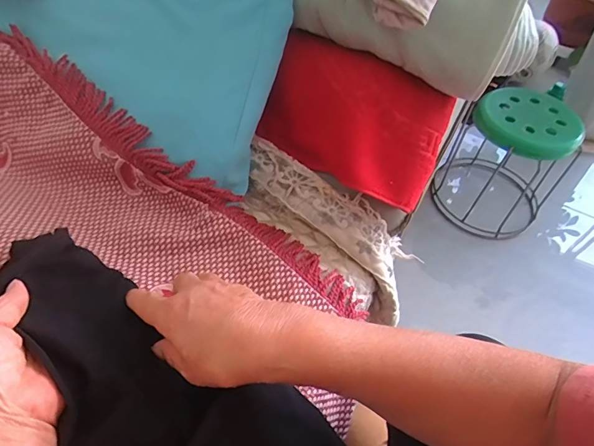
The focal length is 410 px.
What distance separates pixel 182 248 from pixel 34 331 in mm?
159

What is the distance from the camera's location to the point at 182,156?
436mm

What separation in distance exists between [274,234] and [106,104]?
0.23 metres

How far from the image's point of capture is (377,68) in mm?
450

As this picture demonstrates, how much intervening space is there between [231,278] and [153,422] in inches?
6.23

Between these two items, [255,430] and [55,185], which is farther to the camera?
[55,185]

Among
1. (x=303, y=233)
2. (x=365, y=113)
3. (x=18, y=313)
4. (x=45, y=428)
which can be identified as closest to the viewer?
(x=45, y=428)

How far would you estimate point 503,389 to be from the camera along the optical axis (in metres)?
0.27

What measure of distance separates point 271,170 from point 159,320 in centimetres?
23.2

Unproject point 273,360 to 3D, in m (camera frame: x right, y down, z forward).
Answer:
(-0.015, 0.089, 0.266)

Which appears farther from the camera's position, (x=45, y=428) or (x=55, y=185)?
(x=55, y=185)

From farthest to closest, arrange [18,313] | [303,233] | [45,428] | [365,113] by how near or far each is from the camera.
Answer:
[303,233] > [365,113] > [18,313] > [45,428]

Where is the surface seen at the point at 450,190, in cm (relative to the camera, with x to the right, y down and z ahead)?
(67.4, -14.3, 180.4)

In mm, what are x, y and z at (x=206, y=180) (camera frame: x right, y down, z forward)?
(-98, -46, 445)

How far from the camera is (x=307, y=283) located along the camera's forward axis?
0.43 meters

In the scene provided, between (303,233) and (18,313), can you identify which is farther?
(303,233)

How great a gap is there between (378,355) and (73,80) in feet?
1.40

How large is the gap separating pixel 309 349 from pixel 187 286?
108 mm

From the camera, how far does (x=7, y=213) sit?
0.43 metres

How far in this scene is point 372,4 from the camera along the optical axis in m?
0.41

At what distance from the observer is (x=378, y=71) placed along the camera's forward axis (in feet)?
1.47

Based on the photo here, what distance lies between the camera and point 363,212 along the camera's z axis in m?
0.46

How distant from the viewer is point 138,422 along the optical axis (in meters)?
0.30
